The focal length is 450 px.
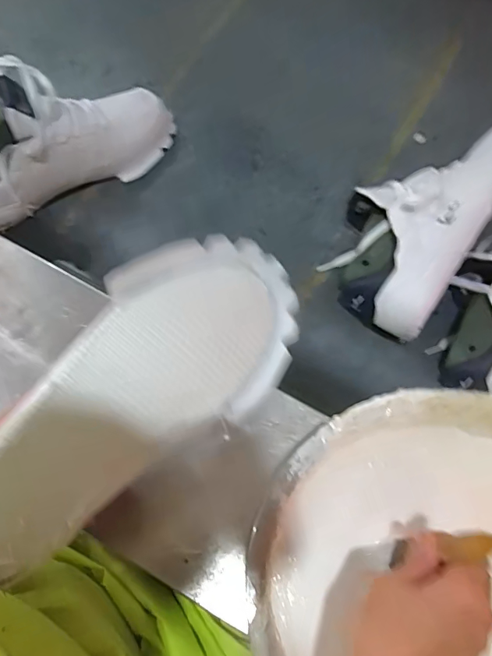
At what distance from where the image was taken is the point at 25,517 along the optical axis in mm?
256

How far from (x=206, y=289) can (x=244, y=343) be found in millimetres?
46

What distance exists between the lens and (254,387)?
0.325 m

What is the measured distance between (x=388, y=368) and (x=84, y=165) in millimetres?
449

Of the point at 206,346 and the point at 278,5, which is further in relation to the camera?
the point at 278,5

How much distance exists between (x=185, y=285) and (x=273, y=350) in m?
0.079

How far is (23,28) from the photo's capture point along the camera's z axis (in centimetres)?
75.7

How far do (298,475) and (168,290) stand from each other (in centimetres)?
18.6

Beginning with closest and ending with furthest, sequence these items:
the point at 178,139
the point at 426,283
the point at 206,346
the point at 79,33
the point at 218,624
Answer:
the point at 206,346, the point at 218,624, the point at 426,283, the point at 178,139, the point at 79,33

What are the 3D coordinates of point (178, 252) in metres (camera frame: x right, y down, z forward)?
(-0.046, -0.038, 0.311)

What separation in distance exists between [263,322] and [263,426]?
0.569ft

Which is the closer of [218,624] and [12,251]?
[218,624]

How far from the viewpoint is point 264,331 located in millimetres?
335

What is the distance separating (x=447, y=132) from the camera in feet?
2.343

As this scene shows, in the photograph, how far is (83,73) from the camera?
74.9 cm

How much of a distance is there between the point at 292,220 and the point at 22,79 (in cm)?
34.8

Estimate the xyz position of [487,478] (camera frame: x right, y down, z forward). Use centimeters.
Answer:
(21.0, 14.3, 38.3)

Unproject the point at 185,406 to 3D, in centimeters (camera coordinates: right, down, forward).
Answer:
(-4.3, 6.2, 30.1)

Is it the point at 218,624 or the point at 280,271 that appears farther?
the point at 218,624

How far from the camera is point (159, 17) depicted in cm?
80.7

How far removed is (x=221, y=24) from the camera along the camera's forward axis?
80.9 centimetres

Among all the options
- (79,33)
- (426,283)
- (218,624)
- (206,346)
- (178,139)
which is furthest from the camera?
(79,33)

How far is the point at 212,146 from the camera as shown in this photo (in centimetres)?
69.6
